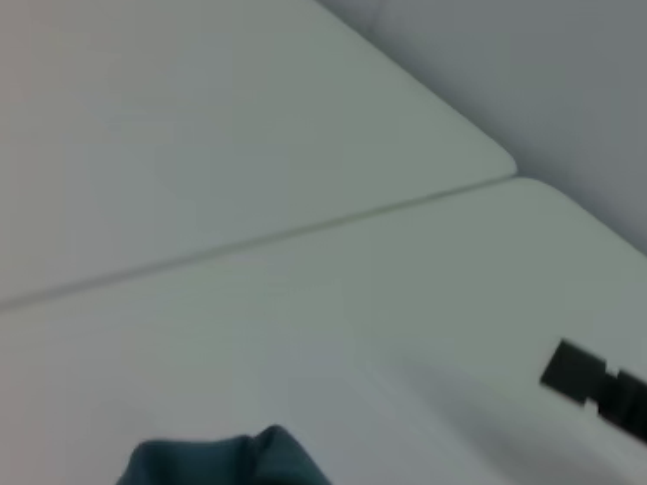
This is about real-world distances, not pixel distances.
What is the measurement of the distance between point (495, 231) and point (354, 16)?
0.28 m

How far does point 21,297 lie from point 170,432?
0.10 metres

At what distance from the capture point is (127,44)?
705 millimetres

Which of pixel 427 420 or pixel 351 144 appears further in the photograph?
pixel 351 144

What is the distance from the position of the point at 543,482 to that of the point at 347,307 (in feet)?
0.44

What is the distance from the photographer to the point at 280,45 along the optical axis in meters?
0.79

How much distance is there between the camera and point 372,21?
871 mm

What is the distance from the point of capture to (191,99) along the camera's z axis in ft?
2.22

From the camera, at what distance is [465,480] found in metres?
0.48

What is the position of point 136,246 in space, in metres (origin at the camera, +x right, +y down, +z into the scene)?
(-0.094, 0.002, 0.532)

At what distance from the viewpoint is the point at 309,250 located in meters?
0.59

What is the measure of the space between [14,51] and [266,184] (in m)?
0.17

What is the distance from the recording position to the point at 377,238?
24.60 inches

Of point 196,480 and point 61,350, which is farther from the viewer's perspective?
point 61,350

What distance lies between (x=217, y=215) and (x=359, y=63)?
11.22 inches

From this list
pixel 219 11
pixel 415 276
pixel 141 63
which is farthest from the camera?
pixel 219 11

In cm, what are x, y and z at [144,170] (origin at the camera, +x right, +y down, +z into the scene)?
(-10.0, -4.0, 59.2)

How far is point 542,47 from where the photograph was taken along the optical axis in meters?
0.77

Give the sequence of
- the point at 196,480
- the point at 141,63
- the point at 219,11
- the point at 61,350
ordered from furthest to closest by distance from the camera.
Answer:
the point at 219,11
the point at 141,63
the point at 61,350
the point at 196,480

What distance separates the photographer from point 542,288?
2.126 feet

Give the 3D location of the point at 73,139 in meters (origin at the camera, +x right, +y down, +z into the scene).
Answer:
(-0.139, -0.057, 0.589)

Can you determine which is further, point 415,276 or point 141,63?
point 141,63

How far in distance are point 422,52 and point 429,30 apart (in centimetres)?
1.9
